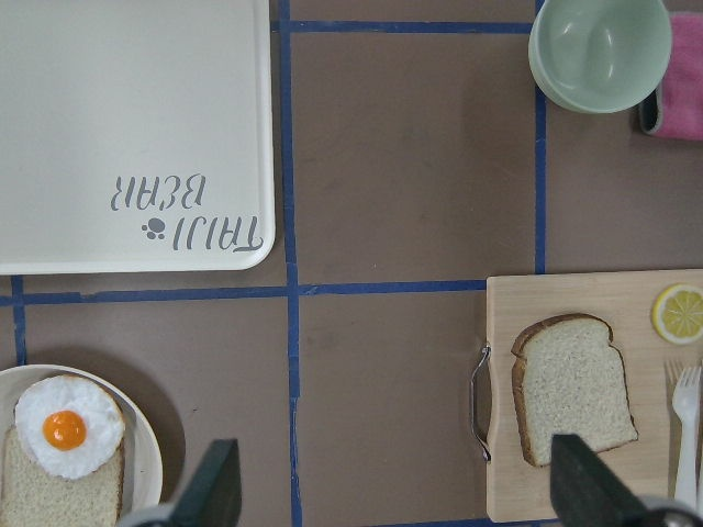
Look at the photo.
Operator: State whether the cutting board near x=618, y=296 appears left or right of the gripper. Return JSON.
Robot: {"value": "right"}
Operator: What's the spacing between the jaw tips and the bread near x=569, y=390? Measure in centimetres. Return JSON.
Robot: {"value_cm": 38.5}
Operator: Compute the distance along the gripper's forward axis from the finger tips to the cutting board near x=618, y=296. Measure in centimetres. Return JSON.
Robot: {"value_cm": 32.7}
